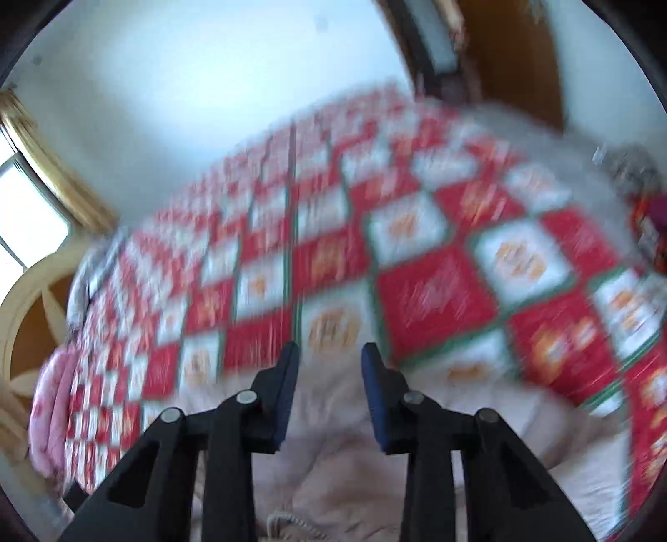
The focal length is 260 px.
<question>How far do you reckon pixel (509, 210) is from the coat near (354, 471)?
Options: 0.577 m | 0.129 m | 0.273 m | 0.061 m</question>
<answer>0.273 m</answer>
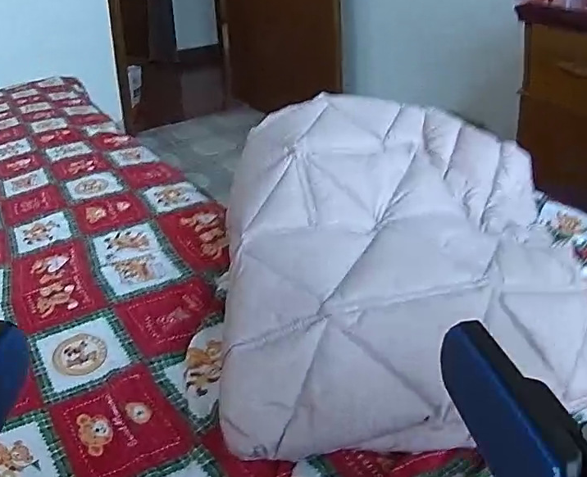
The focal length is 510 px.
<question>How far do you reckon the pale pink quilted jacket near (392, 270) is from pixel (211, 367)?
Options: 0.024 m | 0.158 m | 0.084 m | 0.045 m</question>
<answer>0.158 m</answer>
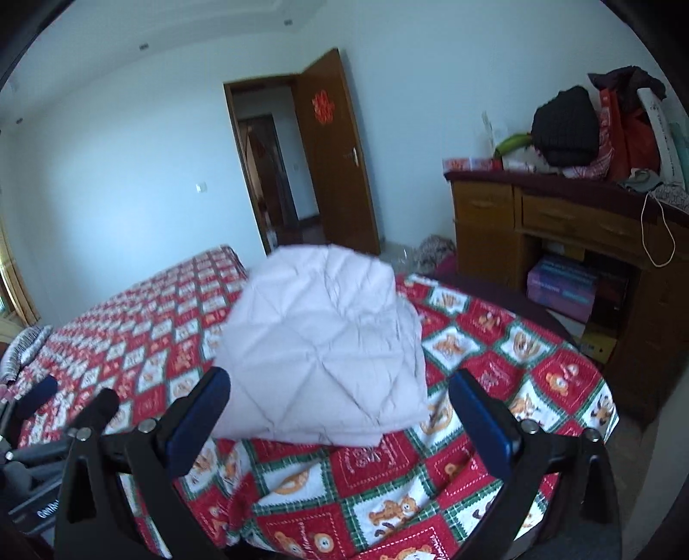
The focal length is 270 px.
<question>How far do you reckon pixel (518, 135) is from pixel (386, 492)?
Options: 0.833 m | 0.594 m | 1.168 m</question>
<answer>1.168 m</answer>
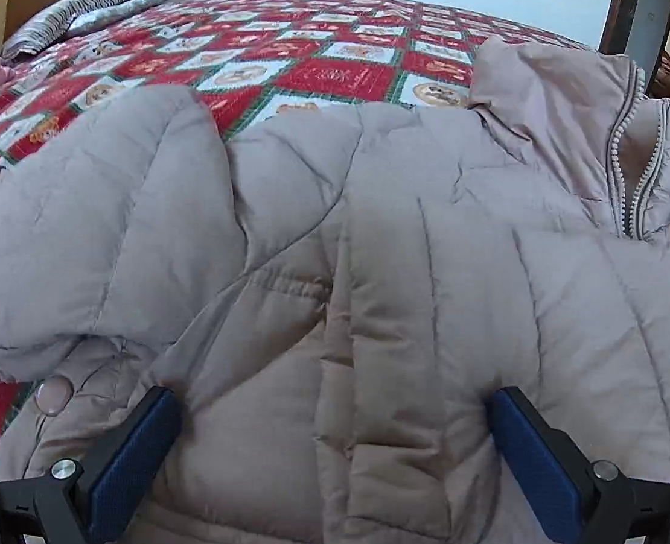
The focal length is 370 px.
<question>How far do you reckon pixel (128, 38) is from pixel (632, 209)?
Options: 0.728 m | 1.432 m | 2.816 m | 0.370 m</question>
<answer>0.728 m</answer>
